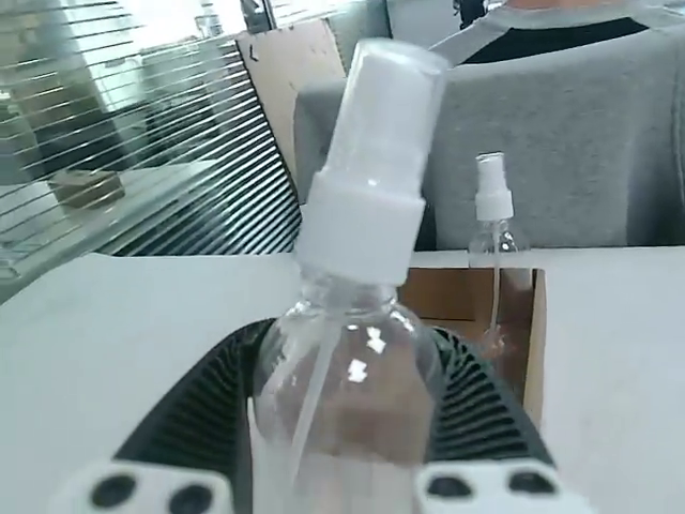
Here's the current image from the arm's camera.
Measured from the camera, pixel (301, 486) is 11 cm away.
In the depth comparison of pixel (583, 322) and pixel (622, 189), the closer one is pixel (583, 322).
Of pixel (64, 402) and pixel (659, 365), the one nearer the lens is pixel (659, 365).
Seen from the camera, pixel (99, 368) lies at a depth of 47 cm.
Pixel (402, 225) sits 9 cm from the camera.
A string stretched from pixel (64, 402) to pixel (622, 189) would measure 56 cm.
